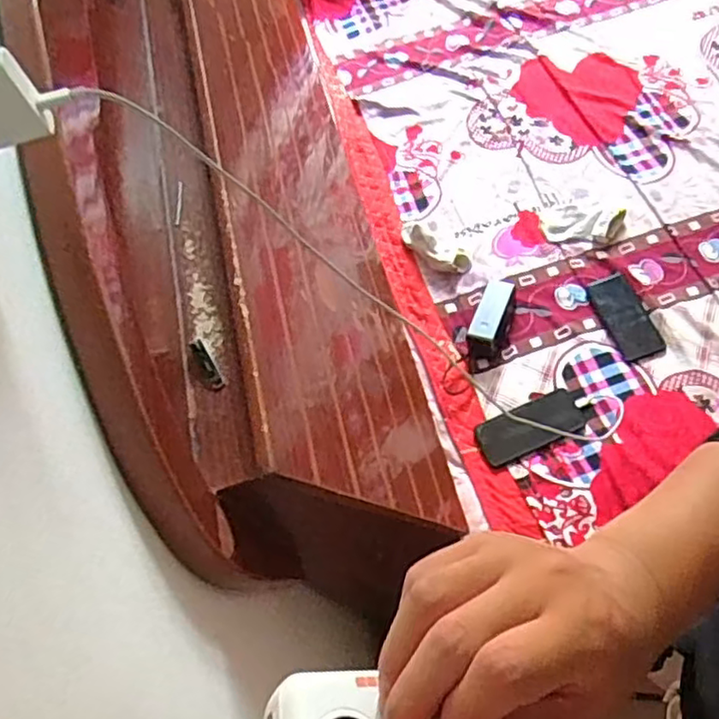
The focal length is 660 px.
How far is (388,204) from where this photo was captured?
4.306 ft

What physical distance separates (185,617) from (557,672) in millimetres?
438

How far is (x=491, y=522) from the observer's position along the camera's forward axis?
36.03 inches

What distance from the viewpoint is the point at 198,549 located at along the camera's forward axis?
0.615 metres

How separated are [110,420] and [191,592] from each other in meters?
0.165

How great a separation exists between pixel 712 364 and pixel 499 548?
34.62 inches

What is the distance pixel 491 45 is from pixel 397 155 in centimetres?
39.6

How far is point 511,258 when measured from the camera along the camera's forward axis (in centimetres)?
116.7

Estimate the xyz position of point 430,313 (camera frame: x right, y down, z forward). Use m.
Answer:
(0.135, -0.078, 1.140)

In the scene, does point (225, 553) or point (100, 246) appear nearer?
point (225, 553)

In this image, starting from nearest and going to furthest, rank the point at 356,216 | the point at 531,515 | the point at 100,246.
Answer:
the point at 100,246
the point at 531,515
the point at 356,216

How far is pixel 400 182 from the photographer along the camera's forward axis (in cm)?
132.5

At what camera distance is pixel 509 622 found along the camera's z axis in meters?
0.220

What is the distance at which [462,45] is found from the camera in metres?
1.522

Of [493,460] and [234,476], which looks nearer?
[234,476]

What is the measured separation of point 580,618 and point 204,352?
0.571 m

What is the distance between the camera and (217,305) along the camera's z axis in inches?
30.02

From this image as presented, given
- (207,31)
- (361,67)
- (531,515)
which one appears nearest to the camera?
(531,515)

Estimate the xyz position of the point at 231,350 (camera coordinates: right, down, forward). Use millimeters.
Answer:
(-122, -8, 724)

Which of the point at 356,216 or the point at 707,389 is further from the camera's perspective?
the point at 356,216

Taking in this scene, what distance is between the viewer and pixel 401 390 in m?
1.035

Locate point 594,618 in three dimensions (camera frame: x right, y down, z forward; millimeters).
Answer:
(86, 94, 224)

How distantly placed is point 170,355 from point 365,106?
0.949 m
